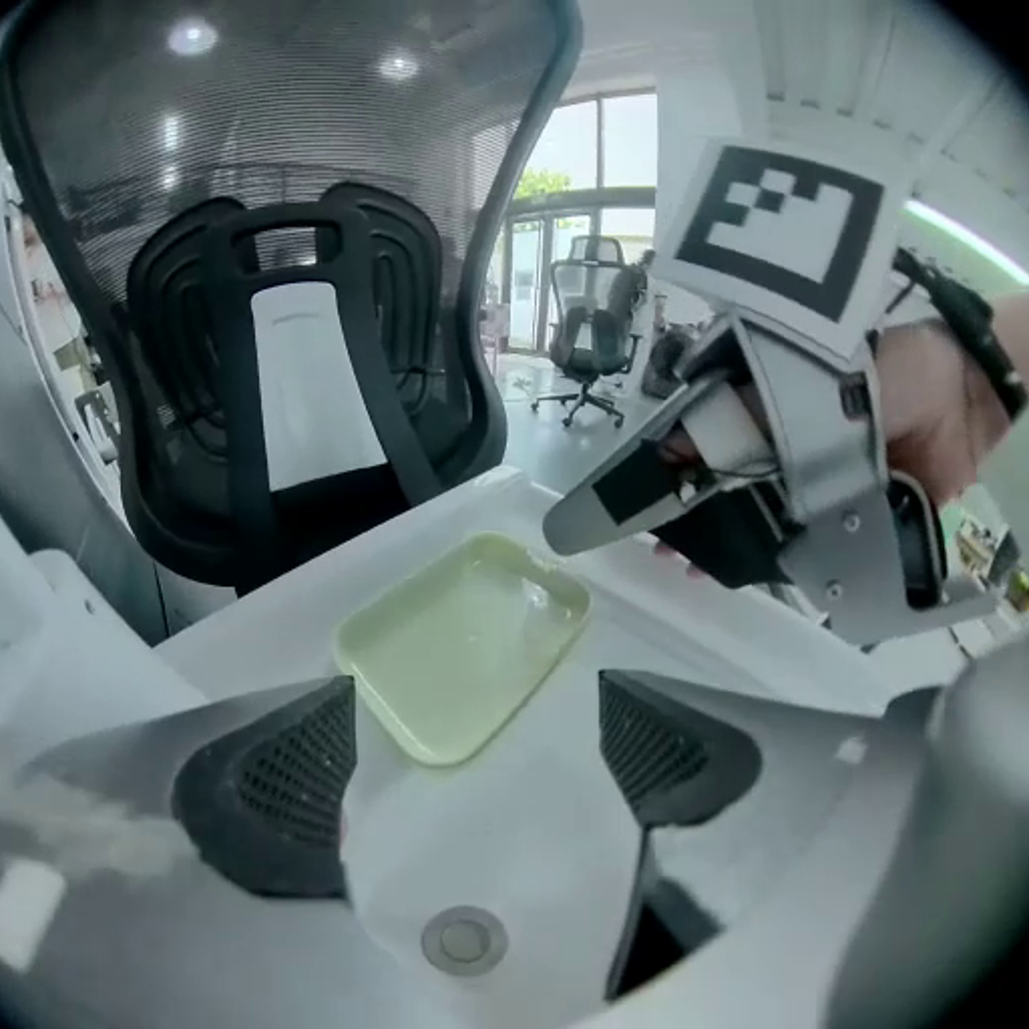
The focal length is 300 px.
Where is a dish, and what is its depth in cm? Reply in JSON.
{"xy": [463, 648], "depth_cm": 13.7}
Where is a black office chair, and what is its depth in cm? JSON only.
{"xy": [292, 382], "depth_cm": 19.7}
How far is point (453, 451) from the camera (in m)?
0.356
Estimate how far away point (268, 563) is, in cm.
24.1
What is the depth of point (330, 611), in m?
0.136
